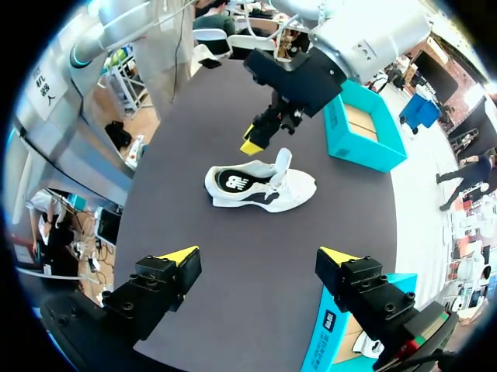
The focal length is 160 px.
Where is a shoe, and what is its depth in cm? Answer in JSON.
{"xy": [275, 187], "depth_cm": 36.7}
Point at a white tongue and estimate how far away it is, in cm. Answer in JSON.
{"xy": [283, 159], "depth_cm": 34.2}
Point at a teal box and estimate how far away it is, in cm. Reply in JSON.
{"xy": [382, 155], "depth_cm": 44.4}
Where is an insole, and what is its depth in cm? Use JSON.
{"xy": [234, 181], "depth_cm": 38.3}
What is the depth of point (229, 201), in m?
0.403
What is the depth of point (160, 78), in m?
0.621
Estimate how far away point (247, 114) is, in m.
0.557
